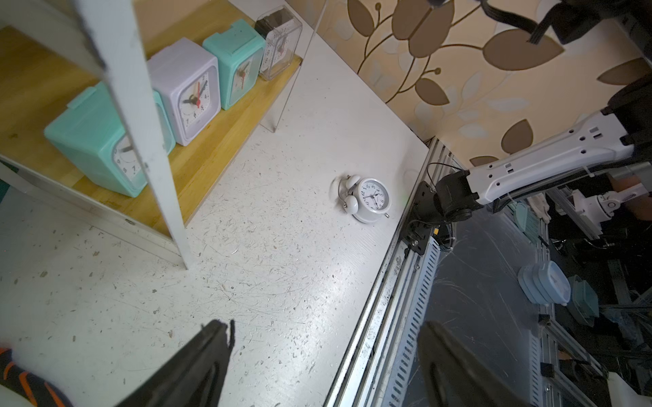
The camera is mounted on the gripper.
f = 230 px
**How much do I need to move up or down, in my own frame, to center the gripper on the teal clock at x=87, y=133?**
up: 6.2 cm

**Teleop check — nudging the hand 20 cm forward, would it still be short of the teal clock at x=87, y=133?**
no

**distance left right from fingers to the teal clock at x=87, y=133?**
left: 14.2 cm

